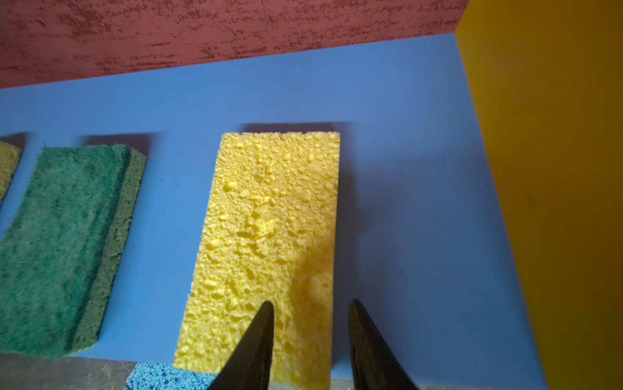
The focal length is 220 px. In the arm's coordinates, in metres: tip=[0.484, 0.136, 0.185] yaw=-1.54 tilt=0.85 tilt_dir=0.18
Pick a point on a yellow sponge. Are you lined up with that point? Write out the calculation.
Yellow sponge: at (269, 219)
Going straight down, the gripper lands at: (307, 313)
Offset right in the image ≈ -0.020 m
Offset up in the image ≈ 0.041 m
Image right, in the arm's axes = (cos(yaw), sin(yaw)) = (cos(-1.54), sin(-1.54)) = (0.031, -1.000)
Image up, in the arm's axes = (-sin(yaw), cos(yaw)) = (1.000, 0.031)
Move = offset right × image right + offset up × image up = -0.020 × (0.031, -1.000) + 0.041 × (1.000, 0.031) = (0.040, 0.021) m
Goal = tip + move = (0.484, 0.136) + (0.040, 0.021) = (0.524, 0.157) m
Distance to move = √(0.040² + 0.021²) = 0.045 m
Lined up (within 0.02 m)? 0.045 ≥ 0.02, so no
